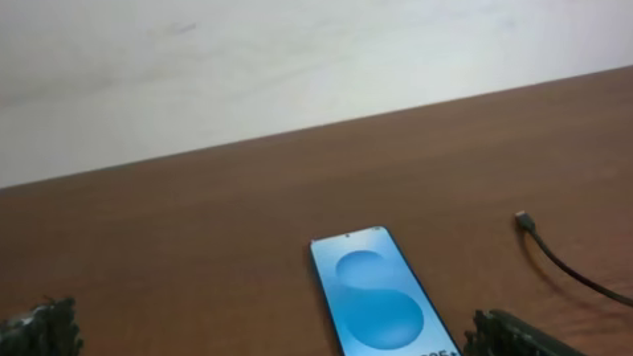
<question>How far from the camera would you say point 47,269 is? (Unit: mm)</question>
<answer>417mm.</answer>
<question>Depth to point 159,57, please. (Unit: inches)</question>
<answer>21.7in.</answer>
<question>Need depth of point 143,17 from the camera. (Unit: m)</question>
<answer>0.524m.</answer>
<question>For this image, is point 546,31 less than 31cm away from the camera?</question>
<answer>No.</answer>
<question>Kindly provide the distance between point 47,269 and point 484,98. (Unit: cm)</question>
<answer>61.2cm.</answer>
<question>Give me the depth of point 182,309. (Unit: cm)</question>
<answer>35.4cm.</answer>
